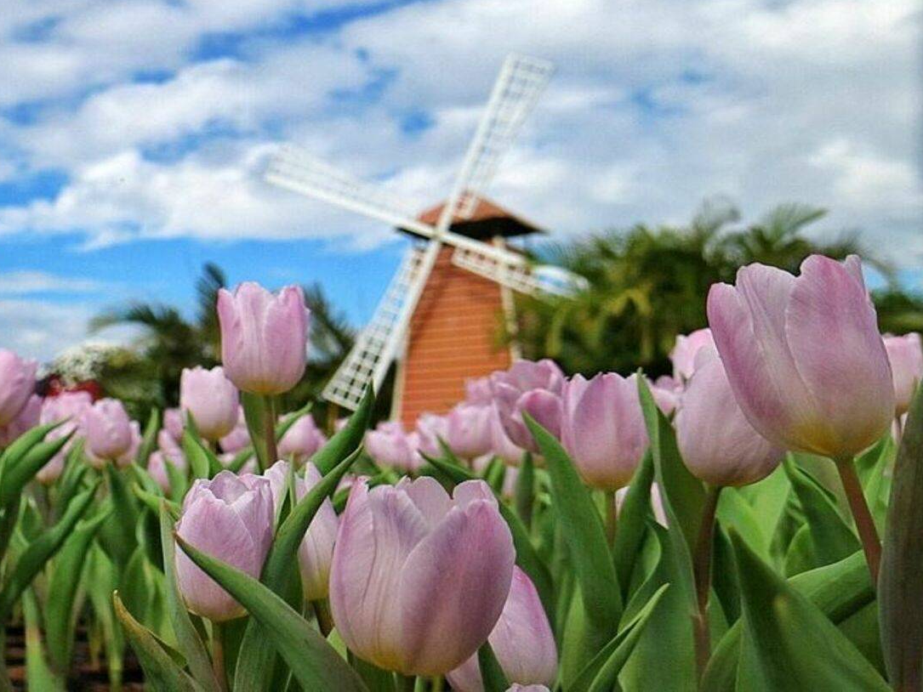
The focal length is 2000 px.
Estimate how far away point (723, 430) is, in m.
0.81
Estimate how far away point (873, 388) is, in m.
0.78
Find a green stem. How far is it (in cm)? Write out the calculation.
Position in the image: (704, 576)
Opposite edges: (699, 674), (709, 486)
Span in the image = √((709 − 699)² + (674 − 486)²) = 188 px
Real span ≈ 7.7 cm
Depth = focal length × real span ÷ span in the image = 2000 × 7.7 ÷ 188 = 81.9 cm
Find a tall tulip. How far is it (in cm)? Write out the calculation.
Position in the image: (810, 365)
Opposite edges: (764, 264), (877, 573)
Span in the image = √((877 − 764)² + (573 − 264)²) = 329 px
Real span ≈ 12.9 cm
Depth = focal length × real span ÷ span in the image = 2000 × 12.9 ÷ 329 = 78.4 cm
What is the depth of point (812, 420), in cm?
78.4
